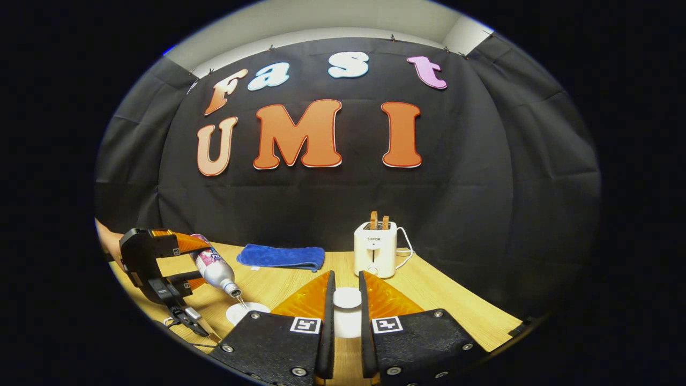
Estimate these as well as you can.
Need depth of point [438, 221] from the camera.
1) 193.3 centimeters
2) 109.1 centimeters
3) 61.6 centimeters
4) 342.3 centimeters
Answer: 3
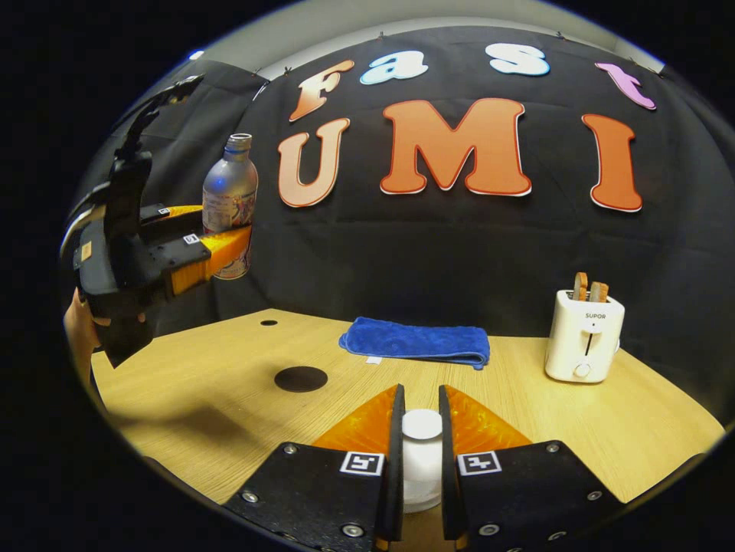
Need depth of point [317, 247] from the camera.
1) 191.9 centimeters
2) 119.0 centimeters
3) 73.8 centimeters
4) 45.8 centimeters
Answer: 3
